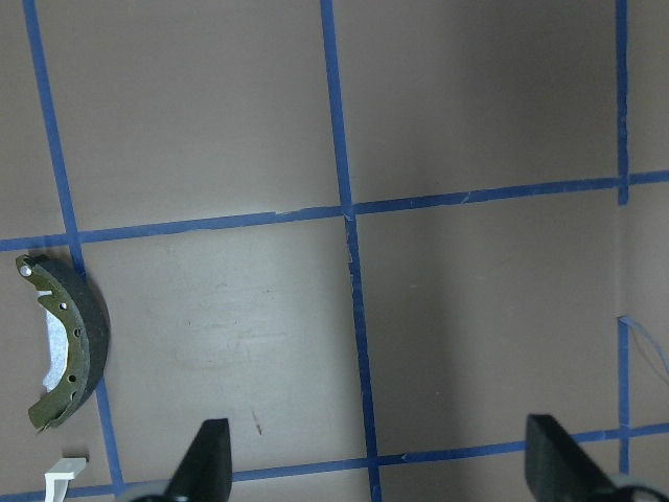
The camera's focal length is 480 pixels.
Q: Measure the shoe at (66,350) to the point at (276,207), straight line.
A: 22.4 cm
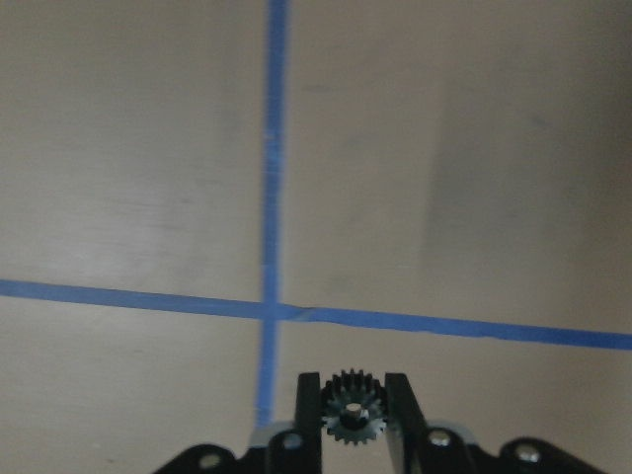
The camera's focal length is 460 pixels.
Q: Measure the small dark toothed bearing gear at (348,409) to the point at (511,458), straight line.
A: 5.4 cm
